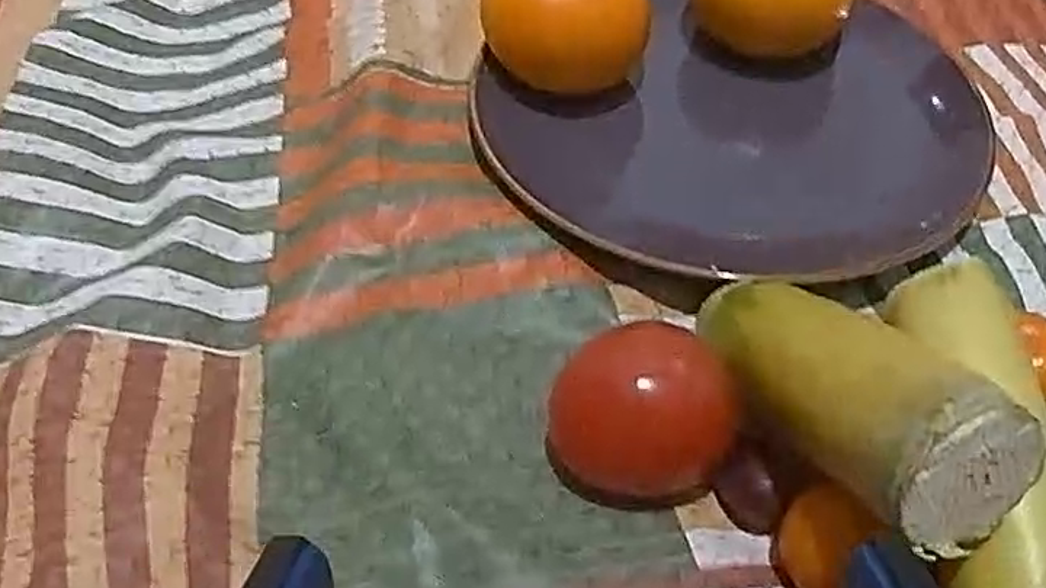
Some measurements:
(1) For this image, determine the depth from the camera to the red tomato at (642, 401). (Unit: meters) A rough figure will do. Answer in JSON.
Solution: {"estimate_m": 0.21}
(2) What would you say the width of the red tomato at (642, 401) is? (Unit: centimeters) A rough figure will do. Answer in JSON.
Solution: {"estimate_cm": 5}
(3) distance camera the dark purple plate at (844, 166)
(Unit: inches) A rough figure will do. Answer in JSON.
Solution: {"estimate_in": 12}
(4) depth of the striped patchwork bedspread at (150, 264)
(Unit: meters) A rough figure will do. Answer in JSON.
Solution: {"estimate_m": 0.27}
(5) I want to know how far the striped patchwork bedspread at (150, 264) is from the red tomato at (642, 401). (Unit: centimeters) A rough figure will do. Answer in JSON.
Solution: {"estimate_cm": 17}
